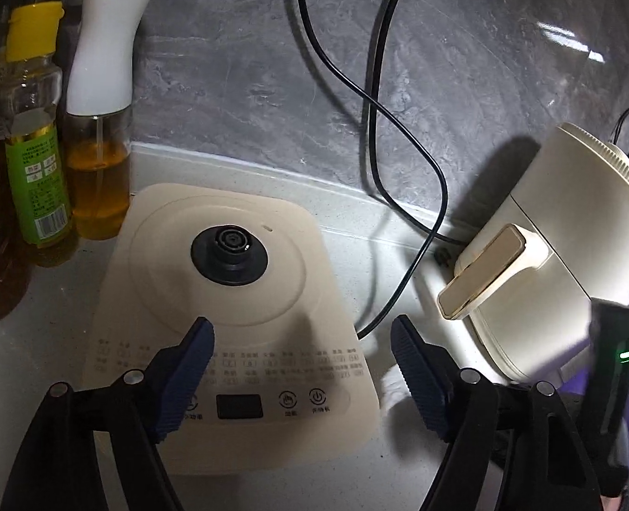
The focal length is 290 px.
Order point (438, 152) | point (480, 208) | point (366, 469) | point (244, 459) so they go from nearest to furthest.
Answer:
point (244, 459) < point (366, 469) < point (438, 152) < point (480, 208)

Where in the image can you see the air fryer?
(570,264)

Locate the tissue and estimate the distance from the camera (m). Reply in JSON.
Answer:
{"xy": [391, 390], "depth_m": 0.200}

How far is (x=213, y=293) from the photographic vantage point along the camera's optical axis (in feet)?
0.565

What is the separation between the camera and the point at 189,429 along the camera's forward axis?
11.1 cm

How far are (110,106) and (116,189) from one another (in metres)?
0.069

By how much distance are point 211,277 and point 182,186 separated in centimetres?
10.5

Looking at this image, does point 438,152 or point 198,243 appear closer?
point 198,243

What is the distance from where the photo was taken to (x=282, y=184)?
270mm

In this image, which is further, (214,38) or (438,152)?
(438,152)

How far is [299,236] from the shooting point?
9.71 inches

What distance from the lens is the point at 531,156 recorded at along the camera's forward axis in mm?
302

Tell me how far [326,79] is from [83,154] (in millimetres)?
202

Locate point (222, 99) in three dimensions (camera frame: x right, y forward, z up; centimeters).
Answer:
(-7.7, 20.8, 13.2)

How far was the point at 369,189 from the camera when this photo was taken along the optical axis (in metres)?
0.304

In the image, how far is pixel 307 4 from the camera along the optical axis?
160 millimetres

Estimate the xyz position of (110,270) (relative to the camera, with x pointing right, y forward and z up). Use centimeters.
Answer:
(-13.0, 14.9, -1.0)

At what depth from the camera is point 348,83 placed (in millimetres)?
200

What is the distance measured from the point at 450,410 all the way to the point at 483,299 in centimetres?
21.0
